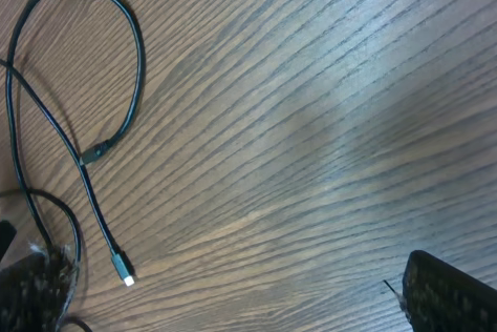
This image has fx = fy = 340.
(1) How far away along the pointing direction is the small plug seen at <120, 258> from the gripper fingertips?
[a] 21.2 in
[b] 11.5 in
[c] 3.4 in
[d] 6.2 in
Solution: d
(2) By how much, and which way, is the small plug seen at <120, 258> off to the side of the gripper?
[a] 4.3 in left
[b] 4.3 in right
Solution: a
